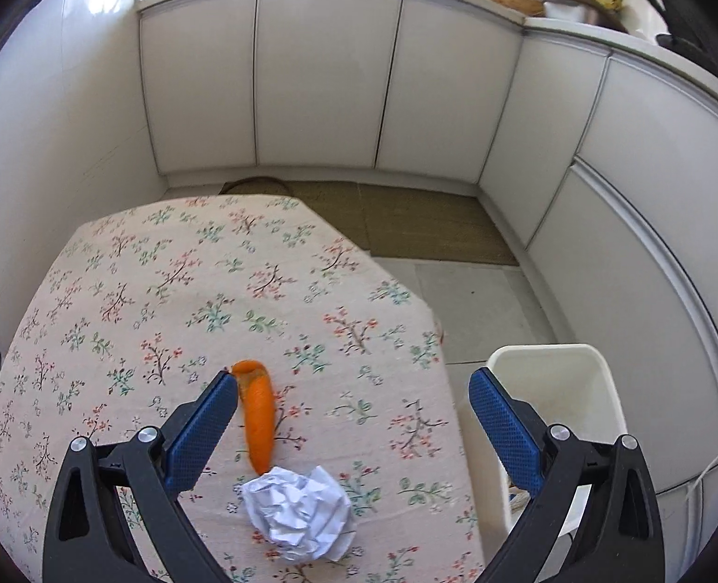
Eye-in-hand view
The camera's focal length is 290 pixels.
Operator: How far apart, point to point, are the spot at <401, 310> and the spot at <432, 360>? Measure in inches. Tell me briefly.
Robot: approx 2.7 inches
Operator: Now determine: the spot at <432, 360> or the spot at <426, 121>, which is farther from the camera? Tell me briefly.
Robot: It's the spot at <426, 121>.
Operator: how far away is the spot at <302, 267> from the camera in this shot
Measure in inches. Tell me briefly.
Robot: It's roughly 13.4 inches from the lens.
